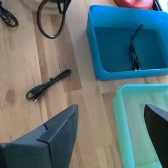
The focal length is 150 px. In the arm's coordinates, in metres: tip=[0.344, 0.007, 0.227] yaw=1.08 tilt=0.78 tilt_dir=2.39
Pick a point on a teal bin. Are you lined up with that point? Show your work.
Teal bin: at (134, 119)
Where the gripper would land if it went straight down: (76, 134)
Gap right in the picture ~ 0.141 m
Gap up in the picture ~ 0.039 m
Picture right, in the arm's axes = (cos(yaw), sin(yaw)) = (cos(1.08), sin(1.08)) = (0.471, 0.882)
Picture up, in the arm's axes = (-sin(yaw), cos(yaw)) = (-0.882, 0.471)
Move = gap right * picture right + gap up * picture up = 0.141 * (0.471, 0.882) + 0.039 * (-0.882, 0.471) = (0.032, 0.143) m
Target = tip + move = (0.344, 0.007) + (0.032, 0.143) = (0.376, 0.150) m
Distance to move = sqrt(0.032**2 + 0.143**2) = 0.147 m
Lined up (within 0.02 m)? 0.147 >= 0.02, so no
